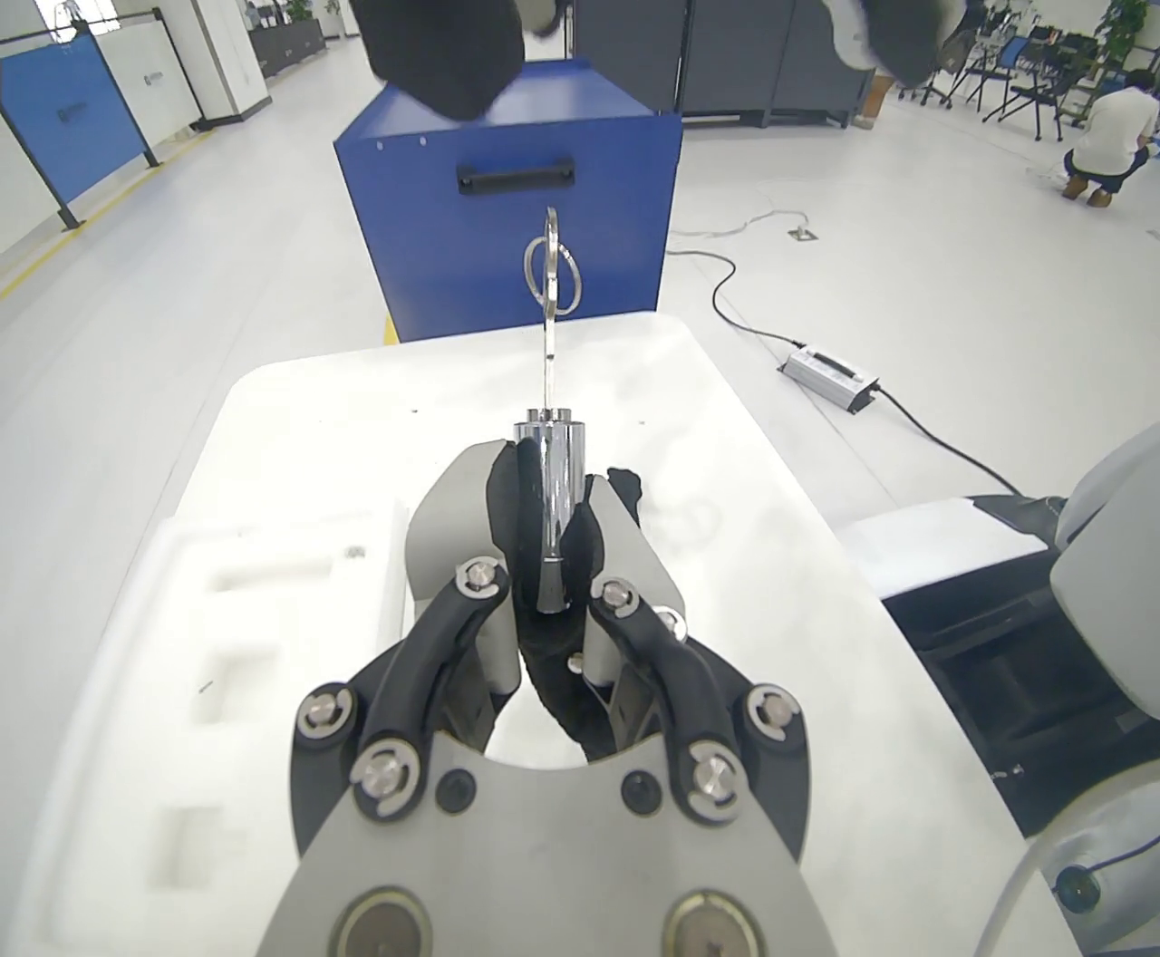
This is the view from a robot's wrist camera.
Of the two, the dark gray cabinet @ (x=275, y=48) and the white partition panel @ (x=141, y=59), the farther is the dark gray cabinet.
